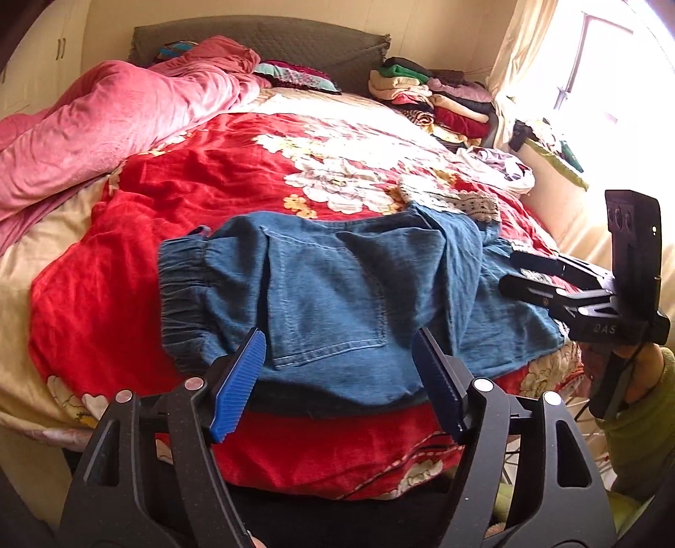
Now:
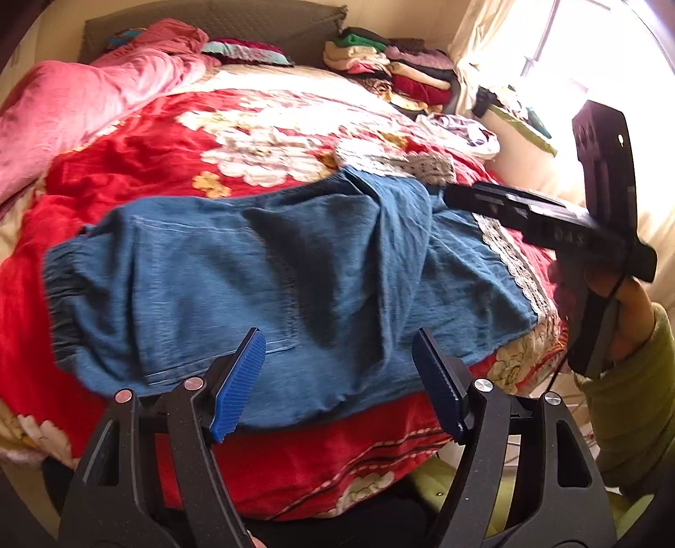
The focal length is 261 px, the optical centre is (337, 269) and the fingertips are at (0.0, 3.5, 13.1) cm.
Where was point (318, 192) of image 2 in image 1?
[396, 223]
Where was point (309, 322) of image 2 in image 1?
[394, 327]
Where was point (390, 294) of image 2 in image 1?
[454, 309]
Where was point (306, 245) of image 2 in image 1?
[395, 266]
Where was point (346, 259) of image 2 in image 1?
[424, 279]
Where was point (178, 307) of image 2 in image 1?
[299, 305]
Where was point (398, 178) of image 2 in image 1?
[453, 215]
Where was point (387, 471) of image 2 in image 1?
[439, 460]
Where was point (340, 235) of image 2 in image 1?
[420, 260]
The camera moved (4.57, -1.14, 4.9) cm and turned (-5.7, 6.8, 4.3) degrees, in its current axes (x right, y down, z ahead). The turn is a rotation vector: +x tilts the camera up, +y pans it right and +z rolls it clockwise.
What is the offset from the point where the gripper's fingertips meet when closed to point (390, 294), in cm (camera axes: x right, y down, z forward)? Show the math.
Match in image 1: (454, 309)
Lens distortion: too large to triangulate
Depth by eye ≈ 19.4 cm
Right of the camera ≈ 4.1 cm
Down from the camera ≈ 2.0 cm
Offset = (right, down, depth) - fingertips = (4.1, 2.0, 19.4) - (0.0, 3.5, 13.1) = (4.1, -1.5, 6.3) cm
If I closed now, would that point be between the fingertips? no
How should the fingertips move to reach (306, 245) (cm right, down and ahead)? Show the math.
Match in image 1: (395, 266)
Lens distortion: small
Corrected for the turn = (395, 266) rotated by (5.7, -6.8, -4.3) degrees = (362, 237)
Disparity in x = 362 - 306 = 56 px
Pixels from centre = 362 - 337 = 25 px
Depth = (focal length · move right - pixels from centre · move ahead) / disparity = (261 · 4.57 - 25 · 4.9) / 56 = (1192.77 - 122.5) / 56 = 1070.27 / 56 = 19.1 cm
Right of the camera = (x - centre x) · depth / focal length = (306 - 337) · 19.1 / 261 = -2.3 cm
Down from the camera = (y - centre y) · depth / focal length = (245 - 269) · 19.1 / 261 = -1.8 cm
Offset = (right, down, depth) - fingertips = (-2.3, -1.8, 19.1) - (0.0, 3.5, 13.1) = (-2.3, -5.3, 6.0) cm
If I closed now, would that point be between the fingertips? no
